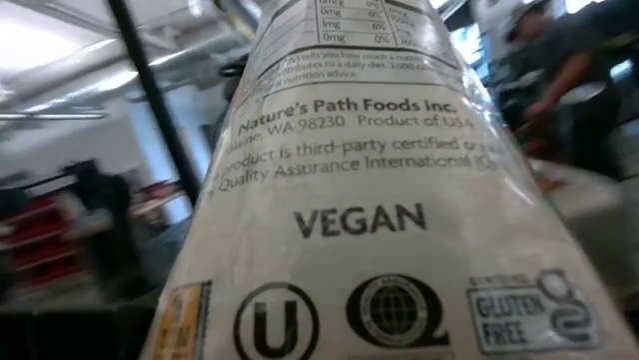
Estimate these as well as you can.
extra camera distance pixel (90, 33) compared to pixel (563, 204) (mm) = 2454
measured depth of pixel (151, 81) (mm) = 666
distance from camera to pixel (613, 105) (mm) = 1351
